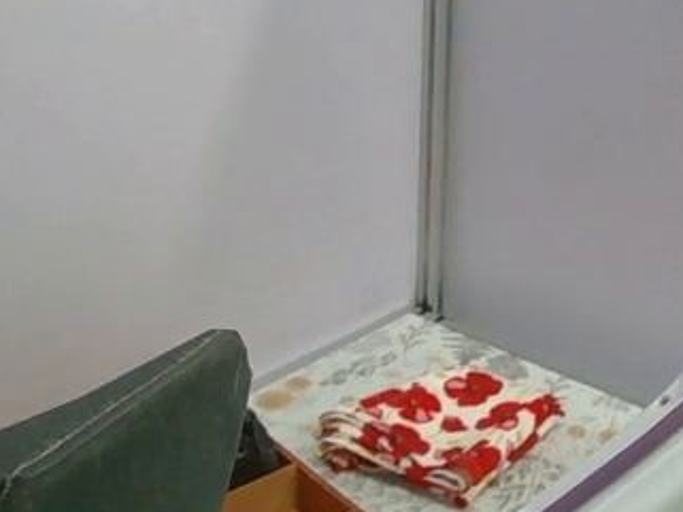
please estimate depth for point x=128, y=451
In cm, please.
I'd estimate 11.1 centimeters.

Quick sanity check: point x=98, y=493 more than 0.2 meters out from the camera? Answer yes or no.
No.

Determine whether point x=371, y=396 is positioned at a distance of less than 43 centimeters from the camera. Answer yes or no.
No.

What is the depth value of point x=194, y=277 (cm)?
Roughly 97.6 centimeters from the viewpoint.

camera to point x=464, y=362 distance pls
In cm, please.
Roughly 107.6 centimeters.

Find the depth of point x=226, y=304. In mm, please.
Point x=226, y=304 sits about 1018 millimeters away.

